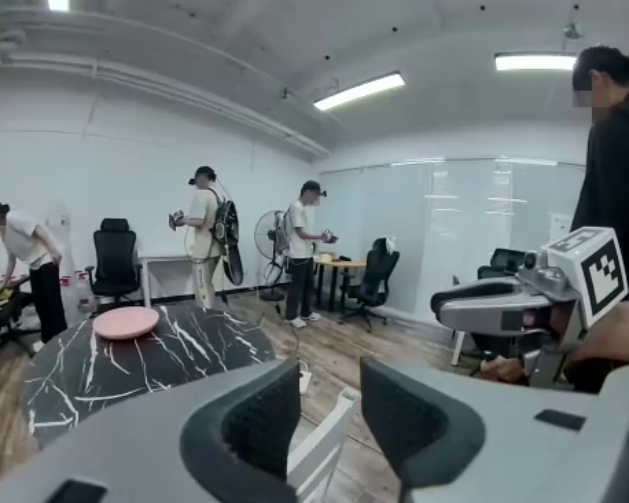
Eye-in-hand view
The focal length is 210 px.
Q: Camera distance of the spot at (400, 103)? Answer in feet. Roughly is fine.
A: Approximately 9 ft
Q: depth from camera for the spot at (345, 150)
Answer in feet. Roughly is fine.
A: Approximately 12 ft
Q: How much further away from here is the spot at (250, 223) than the spot at (453, 149)? Answer in feet. Roughly is fine.
A: Approximately 3 ft
